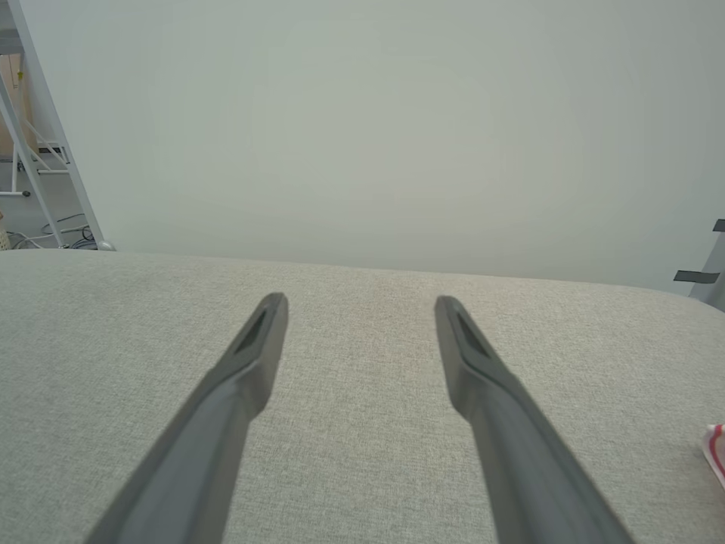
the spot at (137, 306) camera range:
378 millimeters
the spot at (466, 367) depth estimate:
82 millimeters
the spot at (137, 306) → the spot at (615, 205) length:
662 millimeters
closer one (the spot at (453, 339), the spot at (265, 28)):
The spot at (453, 339)
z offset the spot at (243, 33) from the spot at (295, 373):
240 millimeters
